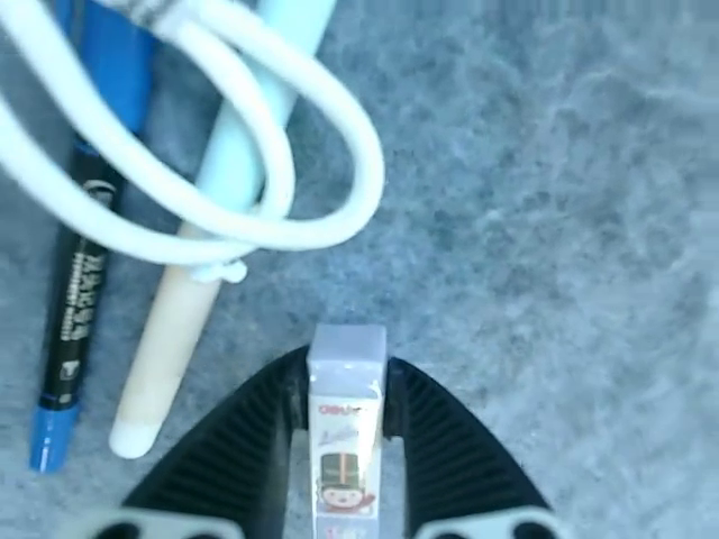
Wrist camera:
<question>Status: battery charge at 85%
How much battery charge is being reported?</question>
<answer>The battery charge is reported as 85%.</answer>
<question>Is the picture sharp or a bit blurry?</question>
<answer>It's a bit blurry, with soft details across much of the picture.</answer>
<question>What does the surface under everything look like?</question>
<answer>It's a mottled blue-grey surface that looks a bit like stone.</answer>
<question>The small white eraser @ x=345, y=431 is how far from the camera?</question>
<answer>around 4.5 inches</answer>
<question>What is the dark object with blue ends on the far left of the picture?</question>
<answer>A permanent marker</answer>
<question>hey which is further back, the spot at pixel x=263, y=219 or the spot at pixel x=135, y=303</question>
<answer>the spot at pixel x=135, y=303</answer>
